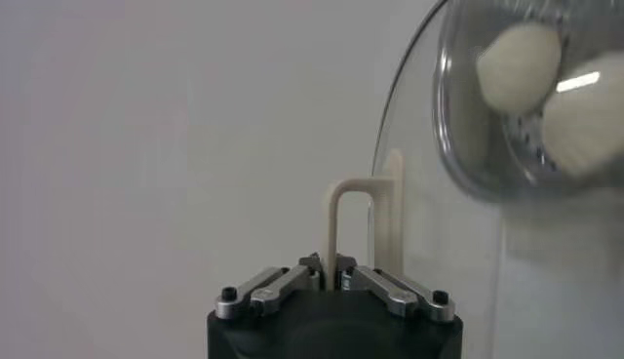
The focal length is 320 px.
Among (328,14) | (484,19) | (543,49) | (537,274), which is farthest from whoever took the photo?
(328,14)

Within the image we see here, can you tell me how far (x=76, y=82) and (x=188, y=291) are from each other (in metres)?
0.41

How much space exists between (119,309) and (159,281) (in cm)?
8.2

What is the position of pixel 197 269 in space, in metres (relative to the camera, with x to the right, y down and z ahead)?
(-0.198, 0.151, 0.547)

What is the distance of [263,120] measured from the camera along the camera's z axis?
565 millimetres

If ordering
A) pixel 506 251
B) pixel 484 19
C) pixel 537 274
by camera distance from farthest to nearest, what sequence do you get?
pixel 506 251 > pixel 537 274 > pixel 484 19

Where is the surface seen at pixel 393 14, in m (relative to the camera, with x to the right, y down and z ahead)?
(0.142, -0.297, 0.568)

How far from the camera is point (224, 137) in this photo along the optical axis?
1.847 ft

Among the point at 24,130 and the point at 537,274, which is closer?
the point at 537,274

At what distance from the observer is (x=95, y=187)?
0.55 metres

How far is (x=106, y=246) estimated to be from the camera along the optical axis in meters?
0.55

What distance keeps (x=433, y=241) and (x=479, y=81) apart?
31.3cm

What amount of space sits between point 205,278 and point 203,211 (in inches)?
4.50

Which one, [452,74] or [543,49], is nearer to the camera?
[543,49]

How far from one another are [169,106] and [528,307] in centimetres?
65.2

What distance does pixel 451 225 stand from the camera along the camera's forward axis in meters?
0.55

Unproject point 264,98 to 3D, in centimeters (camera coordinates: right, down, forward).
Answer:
(-8.6, -14.6, 56.8)

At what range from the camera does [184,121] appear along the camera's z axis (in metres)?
0.56

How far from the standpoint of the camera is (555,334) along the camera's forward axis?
1.339ft

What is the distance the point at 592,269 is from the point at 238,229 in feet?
1.60

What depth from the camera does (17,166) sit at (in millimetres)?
540

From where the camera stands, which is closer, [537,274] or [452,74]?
[452,74]

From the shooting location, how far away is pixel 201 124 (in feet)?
1.85
